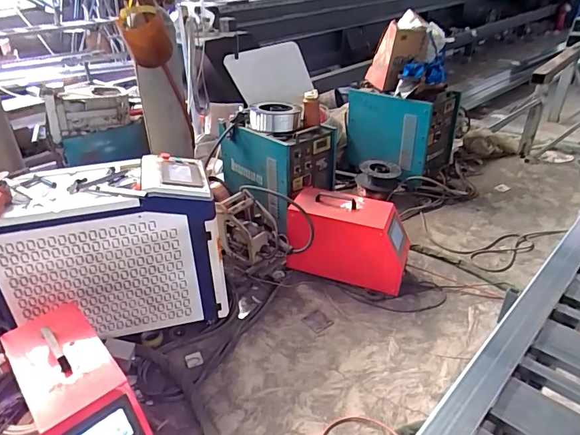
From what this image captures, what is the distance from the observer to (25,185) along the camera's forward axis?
1.546 m

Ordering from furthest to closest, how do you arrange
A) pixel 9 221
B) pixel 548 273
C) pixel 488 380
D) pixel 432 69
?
pixel 432 69 > pixel 9 221 > pixel 548 273 > pixel 488 380

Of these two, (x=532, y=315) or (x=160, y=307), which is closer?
(x=532, y=315)

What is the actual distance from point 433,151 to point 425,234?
61.9cm

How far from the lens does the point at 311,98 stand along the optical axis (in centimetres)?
224.0

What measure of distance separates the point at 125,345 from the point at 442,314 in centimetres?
138.1

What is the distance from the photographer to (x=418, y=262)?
7.343 ft

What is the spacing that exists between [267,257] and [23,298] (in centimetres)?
102.8

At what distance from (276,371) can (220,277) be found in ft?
1.442

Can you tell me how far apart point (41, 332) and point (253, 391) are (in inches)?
30.38

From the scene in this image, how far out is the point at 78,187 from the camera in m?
1.492

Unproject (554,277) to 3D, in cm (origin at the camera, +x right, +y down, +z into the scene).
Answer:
(47.6, 10.8, 81.3)

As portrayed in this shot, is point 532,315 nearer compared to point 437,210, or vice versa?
point 532,315

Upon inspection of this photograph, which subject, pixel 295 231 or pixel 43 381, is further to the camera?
pixel 295 231

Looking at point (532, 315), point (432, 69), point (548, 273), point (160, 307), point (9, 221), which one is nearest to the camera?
point (532, 315)

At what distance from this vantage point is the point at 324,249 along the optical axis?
204.8 centimetres

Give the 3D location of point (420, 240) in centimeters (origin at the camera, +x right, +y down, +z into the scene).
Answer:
(71.3, 12.6, 241.0)

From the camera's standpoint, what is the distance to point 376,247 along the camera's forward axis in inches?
78.09

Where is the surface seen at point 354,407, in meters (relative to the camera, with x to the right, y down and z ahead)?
(0.230, 0.682, 1.556)

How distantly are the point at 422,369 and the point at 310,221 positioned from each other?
77.2 cm

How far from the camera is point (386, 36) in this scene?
266.4 centimetres

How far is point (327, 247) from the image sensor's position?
2043 mm

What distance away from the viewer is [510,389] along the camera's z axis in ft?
2.093
